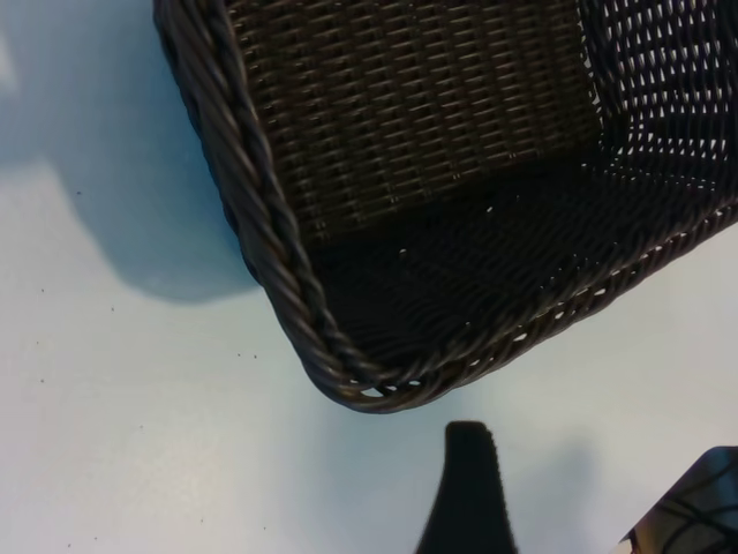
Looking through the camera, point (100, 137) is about 17.7cm away.
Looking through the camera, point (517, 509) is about 28.3cm away.
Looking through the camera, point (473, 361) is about 16.6cm away.
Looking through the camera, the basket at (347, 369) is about 14.9cm away.
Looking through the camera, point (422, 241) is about 21.6cm away.
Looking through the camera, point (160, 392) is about 18.9cm away.
